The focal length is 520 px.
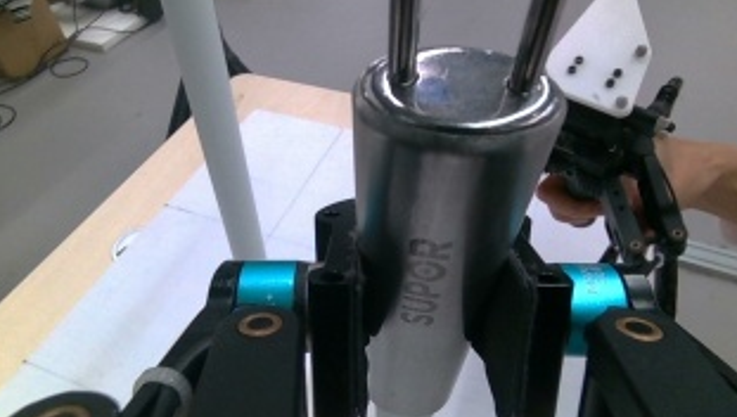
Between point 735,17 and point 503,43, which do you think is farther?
point 735,17

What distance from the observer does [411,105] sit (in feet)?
0.220

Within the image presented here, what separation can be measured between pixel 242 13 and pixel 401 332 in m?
2.259

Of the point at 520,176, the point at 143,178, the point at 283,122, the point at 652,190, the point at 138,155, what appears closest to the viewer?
the point at 520,176

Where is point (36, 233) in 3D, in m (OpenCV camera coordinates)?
(-0.895, 0.067, 1.374)

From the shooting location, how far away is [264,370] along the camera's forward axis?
61mm

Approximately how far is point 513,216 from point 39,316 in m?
0.526

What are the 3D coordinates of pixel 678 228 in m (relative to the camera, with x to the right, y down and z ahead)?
(0.163, 0.011, 0.269)

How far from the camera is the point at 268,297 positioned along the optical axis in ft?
0.274

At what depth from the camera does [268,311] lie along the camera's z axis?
0.073m

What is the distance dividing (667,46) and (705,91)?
0.297 m

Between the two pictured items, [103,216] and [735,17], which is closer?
[103,216]

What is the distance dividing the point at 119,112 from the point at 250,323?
6.219 ft

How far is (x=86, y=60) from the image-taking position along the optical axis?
6.468 ft

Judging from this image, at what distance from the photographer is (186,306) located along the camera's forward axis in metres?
0.474

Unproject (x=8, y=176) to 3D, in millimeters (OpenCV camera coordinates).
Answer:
(-1082, -96, 1532)

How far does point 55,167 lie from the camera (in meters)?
1.557

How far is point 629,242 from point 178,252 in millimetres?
413

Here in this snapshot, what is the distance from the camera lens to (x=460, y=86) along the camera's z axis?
7.0 cm

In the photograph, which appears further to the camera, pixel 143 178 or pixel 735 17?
pixel 735 17

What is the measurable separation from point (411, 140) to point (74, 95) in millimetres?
2077

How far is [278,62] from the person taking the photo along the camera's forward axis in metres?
1.859

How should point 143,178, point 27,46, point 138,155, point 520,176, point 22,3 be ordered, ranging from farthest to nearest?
1. point 27,46
2. point 22,3
3. point 138,155
4. point 143,178
5. point 520,176
